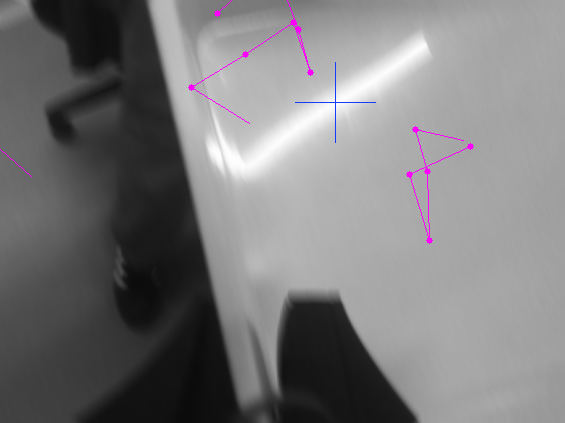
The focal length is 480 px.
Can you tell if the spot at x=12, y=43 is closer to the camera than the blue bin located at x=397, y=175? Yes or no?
No
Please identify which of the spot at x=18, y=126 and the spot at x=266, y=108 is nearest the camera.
The spot at x=266, y=108
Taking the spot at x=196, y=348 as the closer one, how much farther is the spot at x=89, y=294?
1.08 metres
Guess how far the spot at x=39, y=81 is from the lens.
1.37 metres
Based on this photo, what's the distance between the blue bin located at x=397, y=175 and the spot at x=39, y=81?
1.44 metres
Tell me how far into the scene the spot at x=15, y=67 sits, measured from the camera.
1.38 metres
